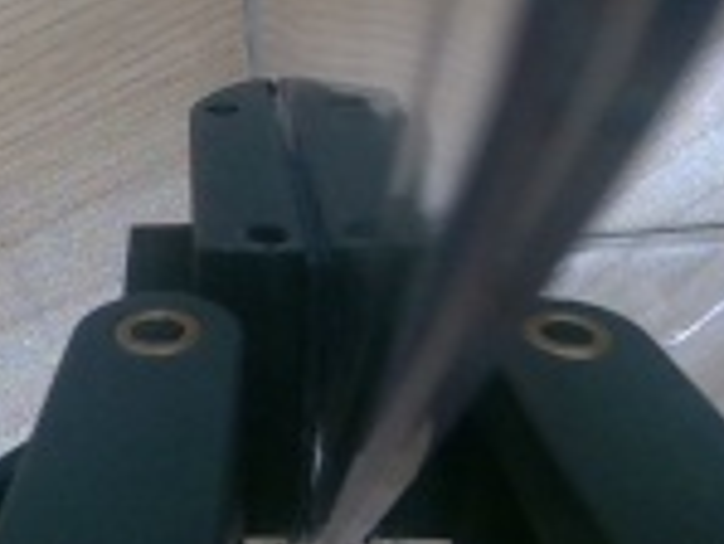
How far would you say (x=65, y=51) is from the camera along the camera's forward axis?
16.2 cm

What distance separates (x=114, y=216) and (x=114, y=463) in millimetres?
93

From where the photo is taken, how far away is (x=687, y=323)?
0.154 m

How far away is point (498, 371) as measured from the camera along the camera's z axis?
0.260 feet

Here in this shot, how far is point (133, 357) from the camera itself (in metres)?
0.075

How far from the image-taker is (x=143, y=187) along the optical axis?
15.5 cm

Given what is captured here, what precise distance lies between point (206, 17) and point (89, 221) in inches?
1.55

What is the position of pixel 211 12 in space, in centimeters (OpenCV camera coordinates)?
(-2.4, -4.2, 16.6)

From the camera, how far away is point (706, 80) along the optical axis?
0.168 metres

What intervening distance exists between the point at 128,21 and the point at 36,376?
59 mm

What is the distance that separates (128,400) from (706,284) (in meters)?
0.108

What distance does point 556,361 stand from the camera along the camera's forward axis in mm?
79

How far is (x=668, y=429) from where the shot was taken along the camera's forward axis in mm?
72

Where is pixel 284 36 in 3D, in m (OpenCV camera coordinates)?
(-0.012, -0.036, 0.159)
